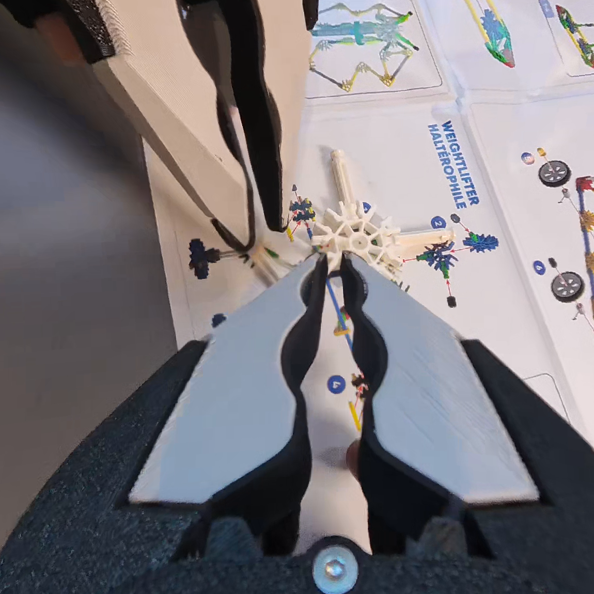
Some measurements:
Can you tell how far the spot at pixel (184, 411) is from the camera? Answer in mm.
The depth is 80 mm.
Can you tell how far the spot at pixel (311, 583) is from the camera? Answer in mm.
The depth is 50 mm.
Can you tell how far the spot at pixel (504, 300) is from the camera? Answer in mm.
The depth is 169 mm.
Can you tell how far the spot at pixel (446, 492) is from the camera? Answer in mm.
The depth is 62 mm.
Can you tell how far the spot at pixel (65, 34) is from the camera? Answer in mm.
The depth is 120 mm.
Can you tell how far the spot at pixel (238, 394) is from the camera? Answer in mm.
The depth is 82 mm.
